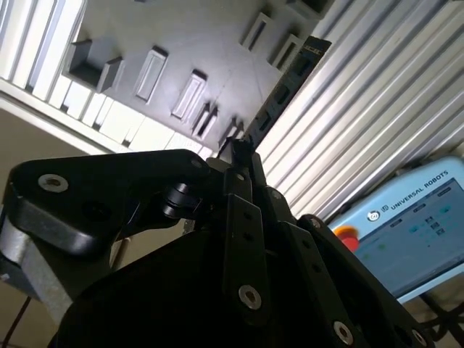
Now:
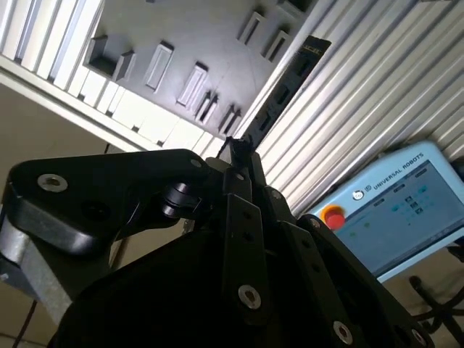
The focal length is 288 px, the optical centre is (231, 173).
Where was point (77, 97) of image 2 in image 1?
[60, 109]
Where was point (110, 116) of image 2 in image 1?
[97, 129]
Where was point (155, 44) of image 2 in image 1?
[146, 50]
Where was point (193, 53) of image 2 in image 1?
[190, 60]
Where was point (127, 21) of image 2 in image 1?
[114, 23]
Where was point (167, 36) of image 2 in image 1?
[160, 41]
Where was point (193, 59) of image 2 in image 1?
[190, 66]
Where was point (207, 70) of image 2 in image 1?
[206, 79]
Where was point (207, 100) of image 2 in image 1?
[206, 112]
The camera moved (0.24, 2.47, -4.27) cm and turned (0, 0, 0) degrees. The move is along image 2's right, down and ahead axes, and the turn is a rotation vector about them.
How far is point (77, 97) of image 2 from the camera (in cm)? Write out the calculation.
Match in image 1: (60, 109)
Lens distortion: small
With the camera's turn undone = (60, 109) rotated by (0, 0, 0) degrees = (60, 109)
Shift in x = 60 − 77 = -17 px
Pixels from centre = 60 − 231 = -171 px
Depth = (focal length × move right − pixels from centre × move ahead) ÷ shift = (288 × 0.24 − (-171) × (-4.27)) ÷ (-17) = (69.12 − 730.17) ÷ (-17) = -661.05 ÷ (-17) = 38.9 cm
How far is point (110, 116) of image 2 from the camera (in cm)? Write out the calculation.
Match in image 1: (97, 129)
Lens distortion: small
With the camera's turn undone = (97, 129) rotated by (0, 0, 0) degrees = (97, 129)
Shift in x = 97 − 110 = -13 px
Pixels from centre = 97 − 231 = -134 px
Depth = (focal length × move right − pixels from centre × move ahead) ÷ shift = (288 × 0.24 − (-134) × (-4.27)) ÷ (-13) = (69.12 − 572.18) ÷ (-13) = -503.06 ÷ (-13) = 38.7 cm
